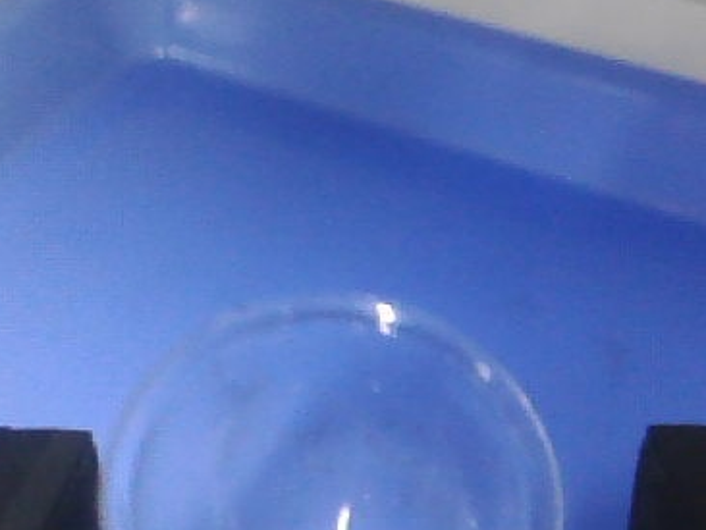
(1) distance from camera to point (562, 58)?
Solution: around 10.6 inches
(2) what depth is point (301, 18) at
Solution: around 11.3 inches
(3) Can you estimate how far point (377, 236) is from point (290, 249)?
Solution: around 0.9 inches
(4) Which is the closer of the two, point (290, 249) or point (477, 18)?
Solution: point (290, 249)
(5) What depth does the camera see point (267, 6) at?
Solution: around 11.4 inches
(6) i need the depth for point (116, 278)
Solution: around 9.5 inches
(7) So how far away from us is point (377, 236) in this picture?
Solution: around 10.1 inches
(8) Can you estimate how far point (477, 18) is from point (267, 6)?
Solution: around 3.6 inches
